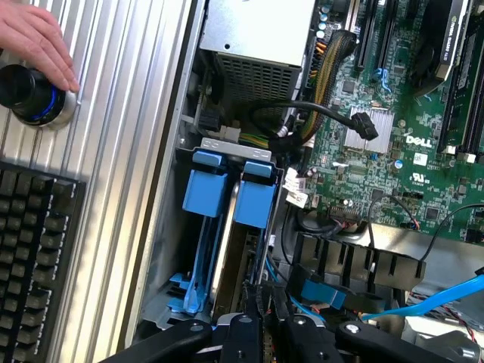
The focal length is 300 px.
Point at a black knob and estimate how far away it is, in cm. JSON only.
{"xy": [35, 101], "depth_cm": 31.7}
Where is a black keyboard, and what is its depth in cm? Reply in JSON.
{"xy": [41, 203], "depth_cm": 32.3}
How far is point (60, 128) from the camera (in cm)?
36.0
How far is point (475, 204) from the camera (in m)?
0.28
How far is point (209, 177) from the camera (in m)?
0.19
